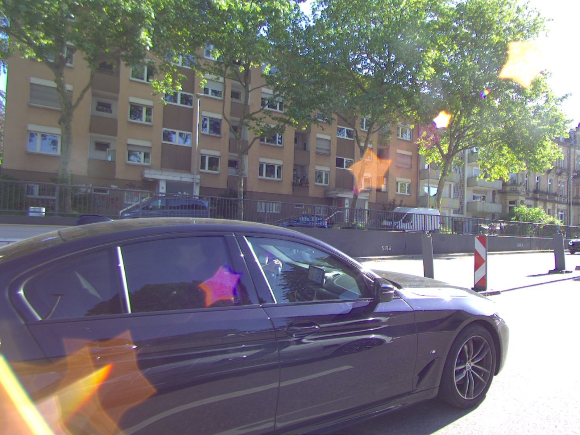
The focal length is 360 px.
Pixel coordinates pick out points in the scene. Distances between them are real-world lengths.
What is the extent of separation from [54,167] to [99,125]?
367 cm

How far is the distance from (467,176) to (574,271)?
33.3 metres

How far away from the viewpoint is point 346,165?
34.3 metres

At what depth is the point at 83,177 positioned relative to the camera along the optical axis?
23821mm

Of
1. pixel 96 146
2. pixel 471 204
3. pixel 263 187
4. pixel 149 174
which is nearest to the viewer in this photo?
pixel 149 174

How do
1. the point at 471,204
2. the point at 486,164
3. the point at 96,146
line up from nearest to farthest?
the point at 96,146, the point at 486,164, the point at 471,204

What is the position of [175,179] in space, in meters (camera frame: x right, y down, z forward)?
(-7.59, -2.46, 24.39)

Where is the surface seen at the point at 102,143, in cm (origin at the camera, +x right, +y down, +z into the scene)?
(-1310, -497, 2603)

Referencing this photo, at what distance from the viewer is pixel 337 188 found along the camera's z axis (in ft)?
99.0

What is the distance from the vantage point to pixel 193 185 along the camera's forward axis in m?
24.7

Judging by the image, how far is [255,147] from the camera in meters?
29.1

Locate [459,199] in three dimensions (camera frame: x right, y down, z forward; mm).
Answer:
(19870, -1977, 40798)

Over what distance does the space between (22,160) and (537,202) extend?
2238 inches

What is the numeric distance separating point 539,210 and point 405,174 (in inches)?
703

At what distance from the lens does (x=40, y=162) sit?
22.8m

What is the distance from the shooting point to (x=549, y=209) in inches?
1960

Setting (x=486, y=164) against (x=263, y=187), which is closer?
(x=263, y=187)

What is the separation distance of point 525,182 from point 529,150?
25.6 meters

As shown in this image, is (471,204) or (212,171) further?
(471,204)

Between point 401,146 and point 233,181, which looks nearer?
point 233,181

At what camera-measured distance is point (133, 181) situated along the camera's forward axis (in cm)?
2506

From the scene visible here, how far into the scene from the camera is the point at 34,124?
22711 millimetres

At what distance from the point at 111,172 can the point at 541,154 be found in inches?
1246
